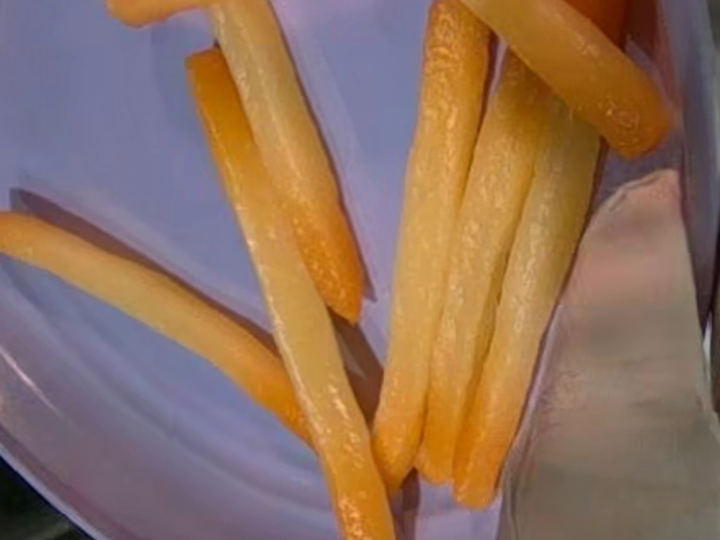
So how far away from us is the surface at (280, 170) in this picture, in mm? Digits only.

177

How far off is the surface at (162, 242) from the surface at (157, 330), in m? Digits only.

0.020

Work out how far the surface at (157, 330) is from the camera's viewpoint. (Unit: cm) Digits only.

23.2

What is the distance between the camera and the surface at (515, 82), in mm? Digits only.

138

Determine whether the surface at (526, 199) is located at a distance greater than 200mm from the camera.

no

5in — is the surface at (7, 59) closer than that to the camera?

no

